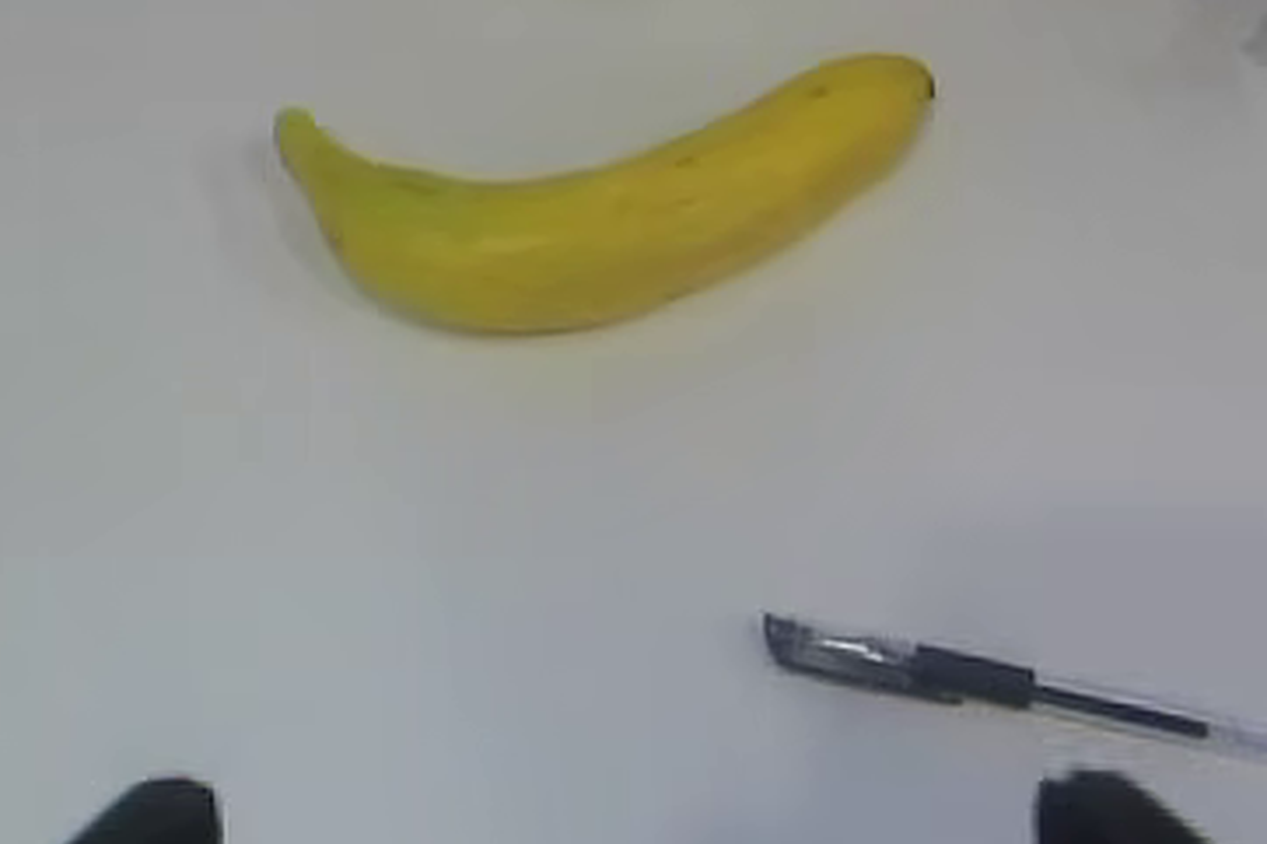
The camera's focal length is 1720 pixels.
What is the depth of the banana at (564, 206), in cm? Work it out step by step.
Real size ≈ 16.0 cm
Edges: (324, 229), (878, 178)
Size in pixels = √((878 − 324)² + (229 − 178)²) = 556 px
Depth = focal length × real size / size in pixels = 1720 × 16.0 / 556 = 49.5 cm
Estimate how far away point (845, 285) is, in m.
0.50
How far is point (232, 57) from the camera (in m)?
0.53
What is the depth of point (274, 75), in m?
0.53
